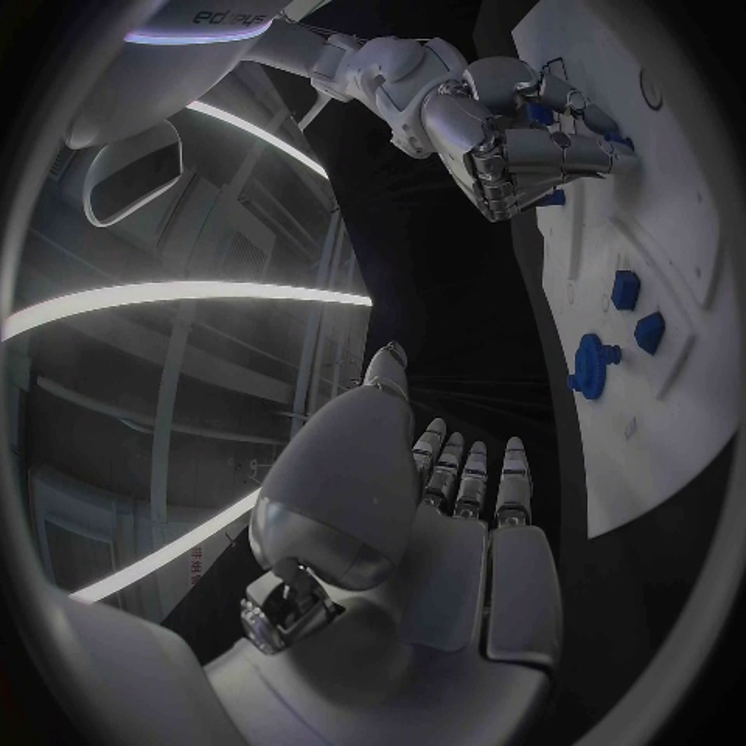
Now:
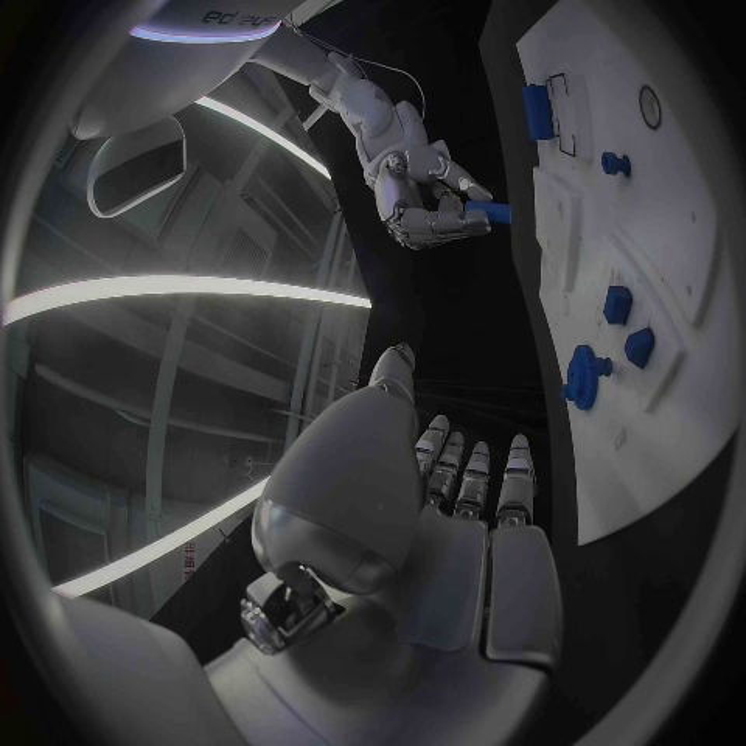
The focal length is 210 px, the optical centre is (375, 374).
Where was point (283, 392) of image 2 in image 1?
[286, 394]
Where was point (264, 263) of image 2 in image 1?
[264, 265]
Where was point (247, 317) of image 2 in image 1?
[248, 320]
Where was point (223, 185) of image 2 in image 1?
[220, 190]
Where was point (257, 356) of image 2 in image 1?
[259, 359]
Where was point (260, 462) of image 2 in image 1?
[264, 464]
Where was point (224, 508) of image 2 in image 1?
[230, 512]
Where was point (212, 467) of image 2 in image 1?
[216, 471]
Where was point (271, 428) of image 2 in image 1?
[275, 430]
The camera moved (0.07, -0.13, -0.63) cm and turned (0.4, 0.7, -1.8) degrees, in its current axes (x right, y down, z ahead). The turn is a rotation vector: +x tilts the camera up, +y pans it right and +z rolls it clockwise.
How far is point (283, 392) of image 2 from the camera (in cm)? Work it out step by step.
Same point in image 1: (286, 394)
Lens distortion: small
With the camera's turn undone = (286, 394) rotated by (-0.4, -0.7, 1.8) degrees = (282, 393)
Disparity in x = 282 - 283 = -1 px, too small to triangulate
Depth by eye ≈ 234.6 cm
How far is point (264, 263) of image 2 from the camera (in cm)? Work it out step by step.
Same point in image 1: (264, 265)
Lens distortion: too large to triangulate
Depth by eye ≈ 220.7 cm
